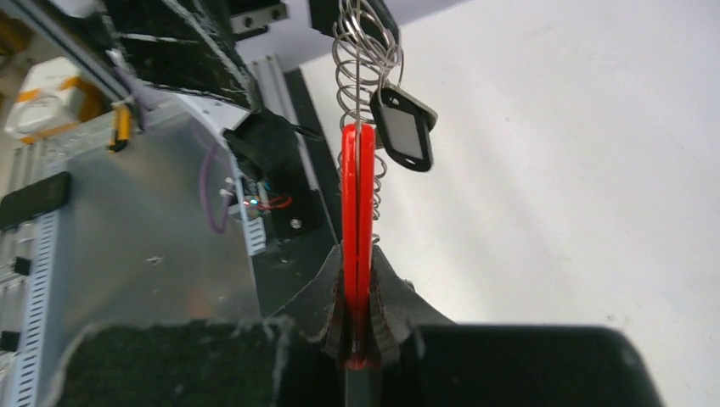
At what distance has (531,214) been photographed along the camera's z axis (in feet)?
1.59

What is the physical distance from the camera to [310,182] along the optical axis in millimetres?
581

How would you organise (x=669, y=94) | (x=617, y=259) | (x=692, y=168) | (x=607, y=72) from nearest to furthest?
(x=617, y=259), (x=692, y=168), (x=669, y=94), (x=607, y=72)

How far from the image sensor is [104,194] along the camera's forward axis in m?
0.66

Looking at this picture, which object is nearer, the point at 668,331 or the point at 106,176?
the point at 668,331

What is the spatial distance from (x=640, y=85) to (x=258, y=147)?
0.57 m

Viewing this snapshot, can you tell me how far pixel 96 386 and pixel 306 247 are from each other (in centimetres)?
50.0

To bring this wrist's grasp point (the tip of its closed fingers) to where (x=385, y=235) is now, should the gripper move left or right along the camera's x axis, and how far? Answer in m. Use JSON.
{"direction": "right", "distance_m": 0.035}

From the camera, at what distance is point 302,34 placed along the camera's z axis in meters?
0.72

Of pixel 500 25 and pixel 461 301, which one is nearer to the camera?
pixel 461 301

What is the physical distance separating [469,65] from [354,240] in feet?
2.04

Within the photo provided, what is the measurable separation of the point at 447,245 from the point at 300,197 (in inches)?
9.05

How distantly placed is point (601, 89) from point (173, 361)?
2.218 feet

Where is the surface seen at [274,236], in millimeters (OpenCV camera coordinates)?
(-127, 45, 542)

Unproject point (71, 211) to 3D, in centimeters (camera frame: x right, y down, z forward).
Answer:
(-52.2, 0.9, 65.6)

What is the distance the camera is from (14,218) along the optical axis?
66.3 centimetres

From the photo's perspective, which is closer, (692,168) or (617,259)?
(617,259)

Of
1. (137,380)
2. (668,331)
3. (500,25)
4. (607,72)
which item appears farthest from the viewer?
(500,25)

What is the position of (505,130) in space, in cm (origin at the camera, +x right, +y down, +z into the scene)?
(21.9, -11.6, 55.3)

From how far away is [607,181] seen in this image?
1.587 ft

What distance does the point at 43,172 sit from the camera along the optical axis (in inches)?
28.34

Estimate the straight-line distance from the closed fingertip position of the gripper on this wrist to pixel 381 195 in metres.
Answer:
0.40

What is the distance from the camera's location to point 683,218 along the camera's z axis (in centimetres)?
44.4

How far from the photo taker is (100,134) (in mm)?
729

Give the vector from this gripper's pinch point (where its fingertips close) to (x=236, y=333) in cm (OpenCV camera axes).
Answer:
(-1.0, -0.6, -11.7)

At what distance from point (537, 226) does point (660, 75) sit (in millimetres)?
323

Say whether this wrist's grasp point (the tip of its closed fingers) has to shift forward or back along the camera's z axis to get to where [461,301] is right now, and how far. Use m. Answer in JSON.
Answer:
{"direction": "forward", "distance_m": 0.301}
